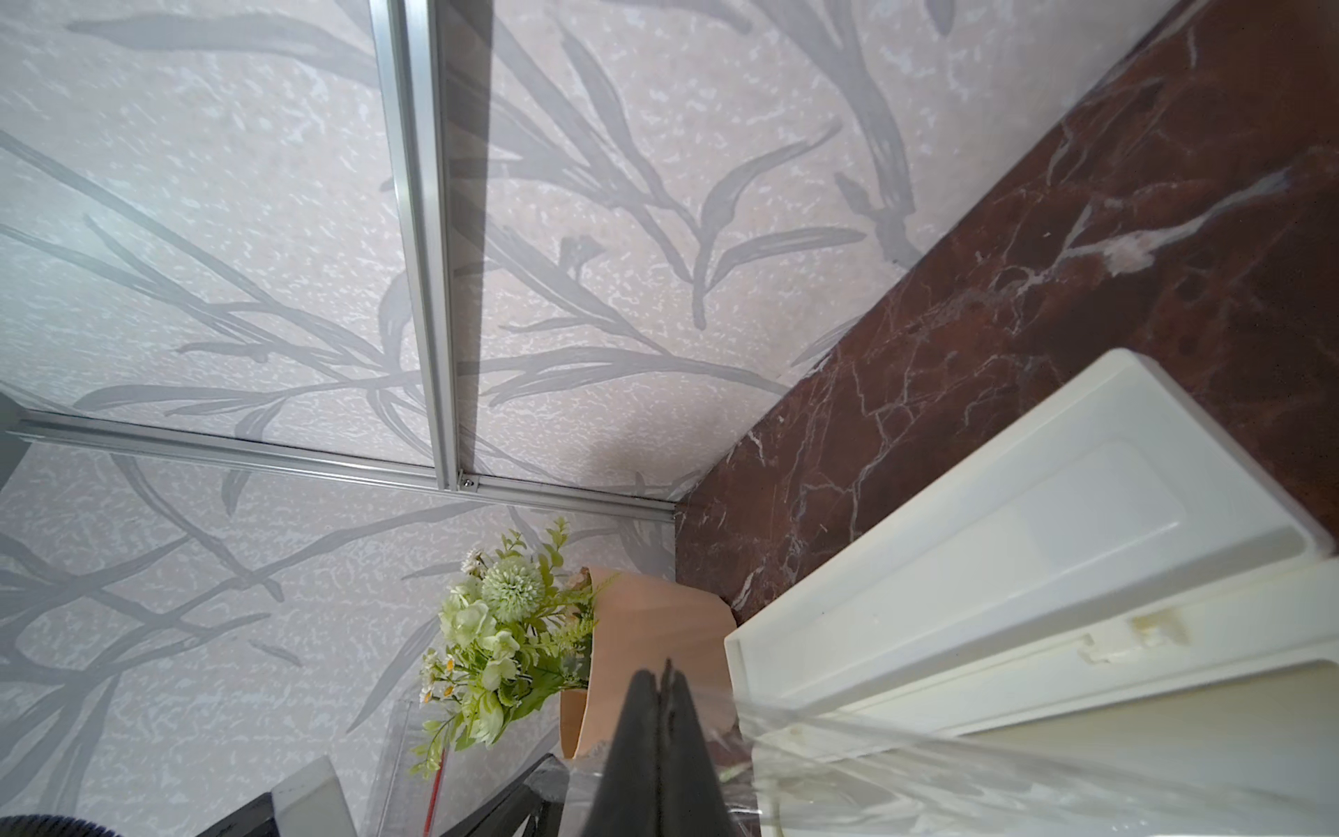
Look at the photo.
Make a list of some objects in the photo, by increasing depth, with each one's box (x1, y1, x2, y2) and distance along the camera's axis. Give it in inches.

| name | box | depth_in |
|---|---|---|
| white plastic box | [727, 350, 1339, 735] | 6.6 |
| artificial flower bouquet | [414, 518, 598, 776] | 18.8 |
| beige flower pot | [560, 568, 736, 759] | 20.0 |

